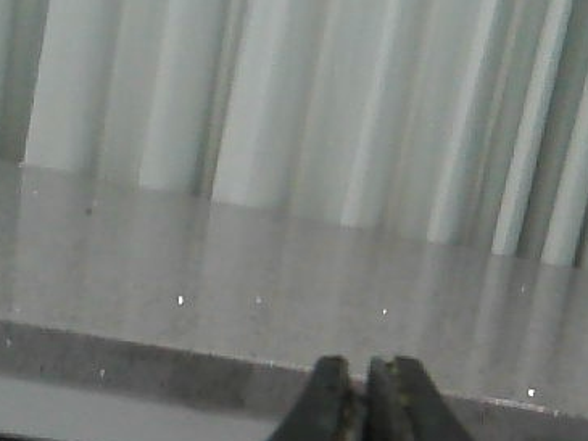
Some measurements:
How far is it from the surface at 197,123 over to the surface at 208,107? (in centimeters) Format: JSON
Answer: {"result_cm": 3.2}
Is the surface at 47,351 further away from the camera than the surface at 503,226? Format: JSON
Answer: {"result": false}
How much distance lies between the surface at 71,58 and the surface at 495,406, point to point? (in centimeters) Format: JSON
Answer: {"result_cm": 85.9}
